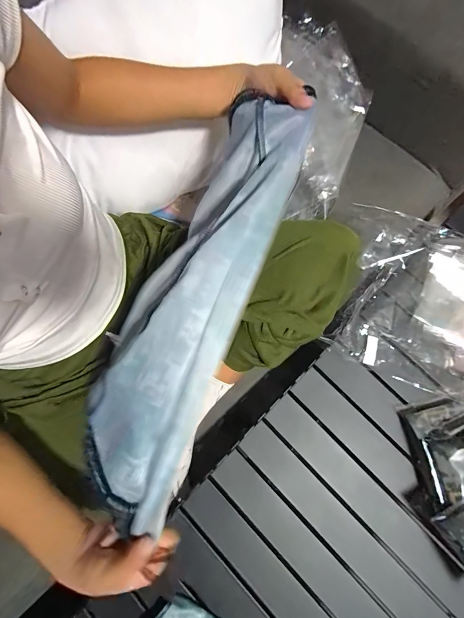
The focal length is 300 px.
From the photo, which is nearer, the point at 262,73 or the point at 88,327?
the point at 262,73

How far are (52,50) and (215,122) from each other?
0.651 feet

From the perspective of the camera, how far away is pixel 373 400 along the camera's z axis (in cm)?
46.8

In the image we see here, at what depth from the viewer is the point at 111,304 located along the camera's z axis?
1.318ft

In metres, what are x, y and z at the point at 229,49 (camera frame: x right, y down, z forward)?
(-0.003, -0.360, 0.413)

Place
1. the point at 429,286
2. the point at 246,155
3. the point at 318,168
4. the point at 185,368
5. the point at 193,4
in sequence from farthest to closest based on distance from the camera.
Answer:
the point at 318,168
the point at 429,286
the point at 193,4
the point at 246,155
the point at 185,368

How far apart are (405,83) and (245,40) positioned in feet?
1.025

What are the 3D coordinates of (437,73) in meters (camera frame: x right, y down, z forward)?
(0.337, -0.386, 0.488)

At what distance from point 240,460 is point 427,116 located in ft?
2.218

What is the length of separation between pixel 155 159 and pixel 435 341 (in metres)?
0.529

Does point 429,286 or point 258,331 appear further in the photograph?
point 429,286

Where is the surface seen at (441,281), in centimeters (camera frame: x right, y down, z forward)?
(34.3, -4.5, 48.8)

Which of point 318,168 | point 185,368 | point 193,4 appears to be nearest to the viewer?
point 185,368

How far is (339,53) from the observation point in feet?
1.786

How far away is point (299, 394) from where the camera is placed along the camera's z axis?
1.555 ft

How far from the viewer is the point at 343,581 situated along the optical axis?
41.7 cm

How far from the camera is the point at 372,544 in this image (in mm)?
426

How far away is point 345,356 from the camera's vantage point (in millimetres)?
477

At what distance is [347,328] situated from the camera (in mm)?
464

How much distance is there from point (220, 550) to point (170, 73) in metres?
0.625

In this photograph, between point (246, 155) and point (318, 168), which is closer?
point (246, 155)

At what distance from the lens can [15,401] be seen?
1.436 ft
